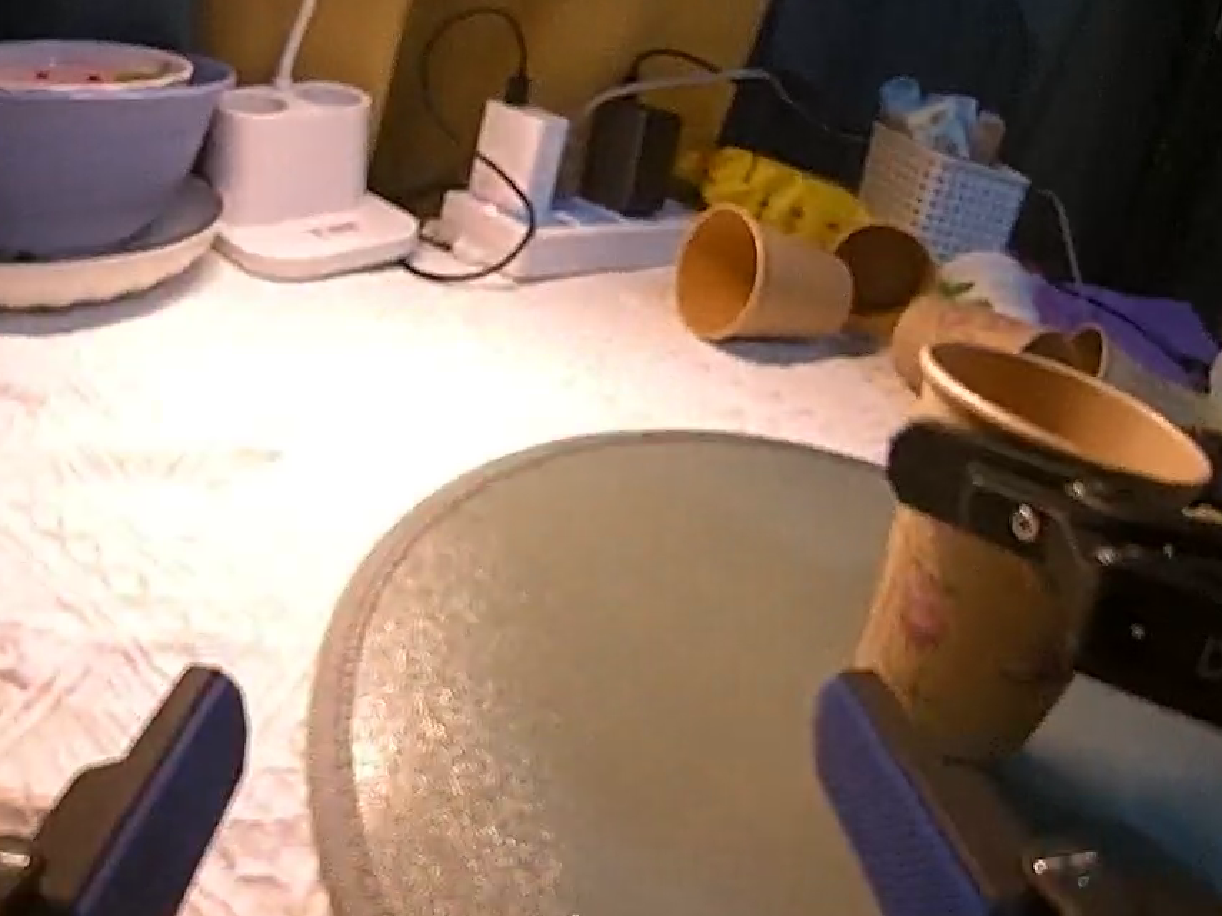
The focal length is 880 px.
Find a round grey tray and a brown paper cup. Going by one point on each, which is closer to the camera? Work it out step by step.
Round grey tray: at (603, 908), depth ≈ 15.8 cm
Brown paper cup: at (746, 282), depth ≈ 44.2 cm
Comparison: 15.8 < 44.2
Answer: round grey tray
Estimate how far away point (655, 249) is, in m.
0.51
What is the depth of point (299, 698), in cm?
19.0
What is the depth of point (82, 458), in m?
0.24
